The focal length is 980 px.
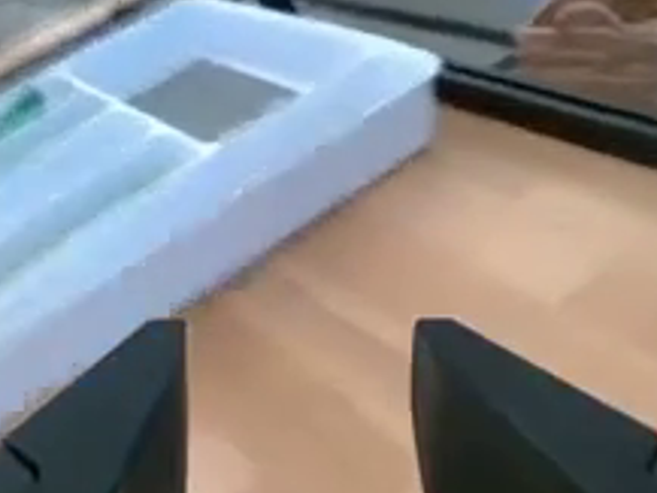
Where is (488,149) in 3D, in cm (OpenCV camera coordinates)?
(8.6, -5.4, 55.2)

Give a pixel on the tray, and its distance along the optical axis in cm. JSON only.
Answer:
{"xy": [280, 131], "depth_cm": 55.5}

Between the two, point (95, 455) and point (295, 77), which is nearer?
point (95, 455)

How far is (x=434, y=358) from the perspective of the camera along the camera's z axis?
0.101 metres

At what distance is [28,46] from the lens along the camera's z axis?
0.929 metres

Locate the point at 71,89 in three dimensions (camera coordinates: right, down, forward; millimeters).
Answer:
(-187, -114, 693)

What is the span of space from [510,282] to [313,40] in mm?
248

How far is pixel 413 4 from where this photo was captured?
3.007 meters

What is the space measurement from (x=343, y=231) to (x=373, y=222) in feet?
0.055

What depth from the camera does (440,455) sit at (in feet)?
0.330

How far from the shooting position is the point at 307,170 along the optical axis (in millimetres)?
522

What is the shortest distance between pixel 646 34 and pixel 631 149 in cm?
158.9

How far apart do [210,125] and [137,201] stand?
0.508 ft

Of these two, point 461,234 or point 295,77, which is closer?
point 461,234

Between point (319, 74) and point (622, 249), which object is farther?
point (319, 74)

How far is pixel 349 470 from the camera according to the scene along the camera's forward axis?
394mm

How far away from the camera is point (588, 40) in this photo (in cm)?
201.8

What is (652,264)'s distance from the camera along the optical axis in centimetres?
44.3
